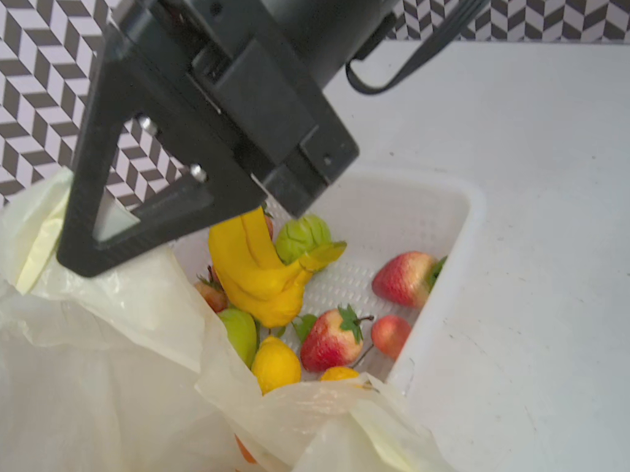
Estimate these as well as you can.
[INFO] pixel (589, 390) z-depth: 34.6 cm.
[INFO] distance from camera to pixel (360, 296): 44.0 cm.
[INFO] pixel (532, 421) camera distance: 34.3 cm.
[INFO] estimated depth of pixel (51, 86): 50.6 cm.
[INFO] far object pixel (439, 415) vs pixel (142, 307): Pixel (439, 415).
